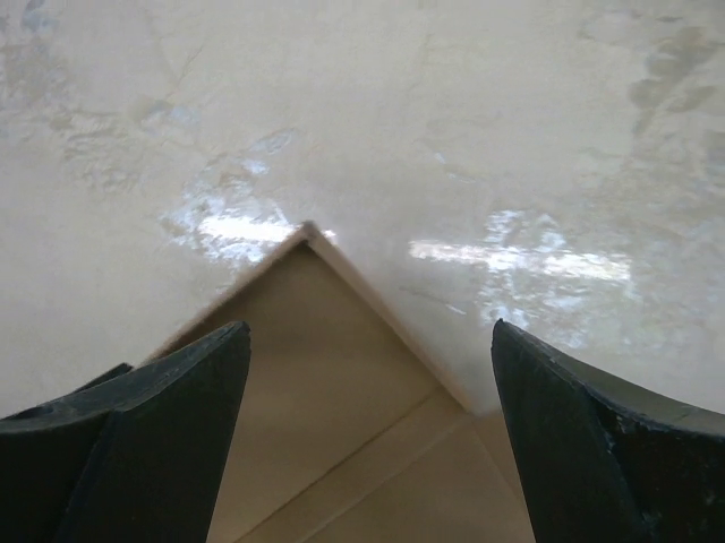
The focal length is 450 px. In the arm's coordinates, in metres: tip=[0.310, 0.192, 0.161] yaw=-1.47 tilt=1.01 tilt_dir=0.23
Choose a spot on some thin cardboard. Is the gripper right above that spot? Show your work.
Thin cardboard: pixel (358, 446)
Spot straight below the gripper: (413, 331)
Offset right in the picture ≈ -0.036 m
Offset up in the picture ≈ -0.073 m
Picture right, in the arm's axes = (cos(yaw), sin(yaw)) = (cos(-1.47), sin(-1.47)) = (0.101, -0.995)
Picture up, in the arm's axes = (-sin(yaw), cos(yaw)) = (0.995, 0.101)
Move = offset right × picture right + offset up × picture up = -0.036 × (0.101, -0.995) + (-0.073) × (0.995, 0.101) = (-0.076, 0.028) m
Goal = tip + move = (0.310, 0.192) + (-0.076, 0.028) = (0.234, 0.220) m
Length of the move = √((-0.076)² + 0.028²) = 0.081 m
Lined up (within 0.02 m)? 0.081 ≥ 0.02, so no
